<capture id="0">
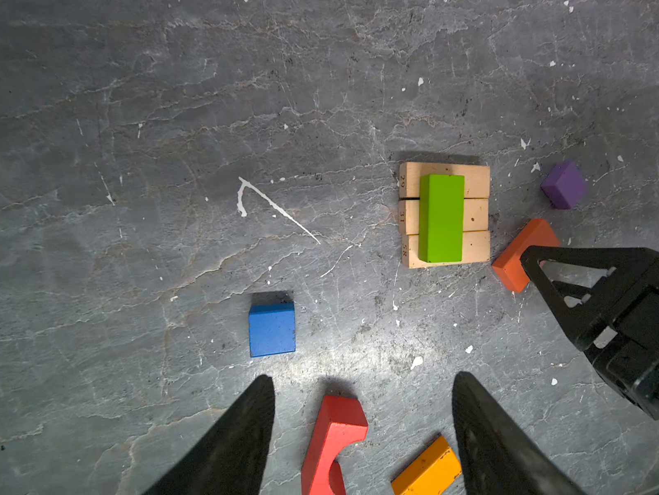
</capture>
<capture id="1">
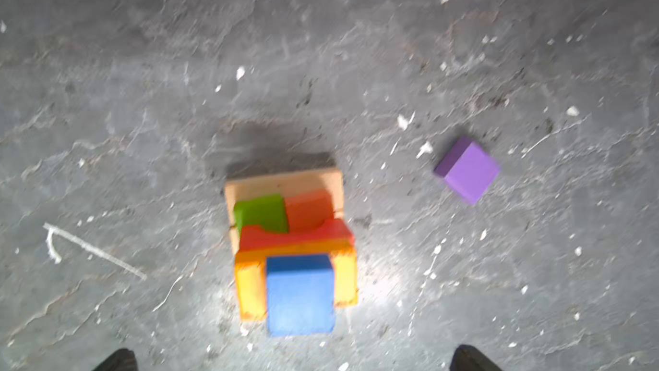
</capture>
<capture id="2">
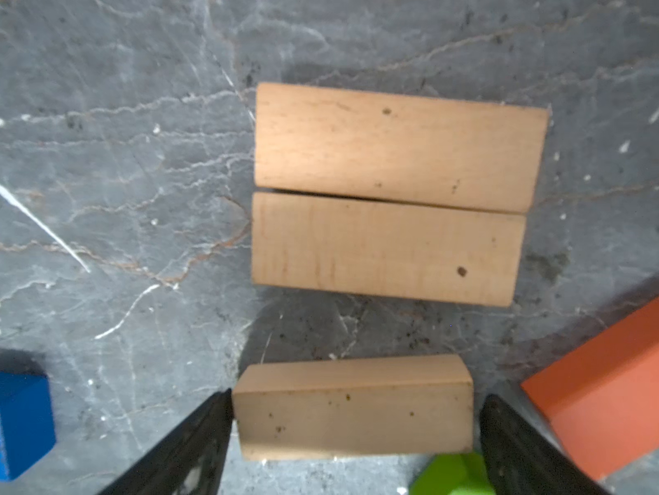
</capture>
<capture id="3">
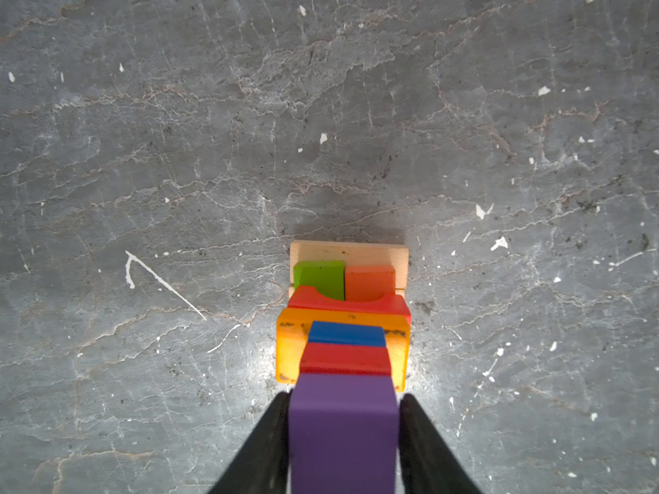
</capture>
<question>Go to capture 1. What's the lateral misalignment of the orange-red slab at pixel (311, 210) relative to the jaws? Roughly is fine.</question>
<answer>Right by 1 centimetre.</answer>
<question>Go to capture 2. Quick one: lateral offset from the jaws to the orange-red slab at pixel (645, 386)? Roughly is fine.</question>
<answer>Right by 9 centimetres.</answer>
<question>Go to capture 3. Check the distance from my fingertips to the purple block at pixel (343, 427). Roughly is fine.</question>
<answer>Roughly 2 centimetres.</answer>
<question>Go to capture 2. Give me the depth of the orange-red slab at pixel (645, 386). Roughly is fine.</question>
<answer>Roughly 8 centimetres.</answer>
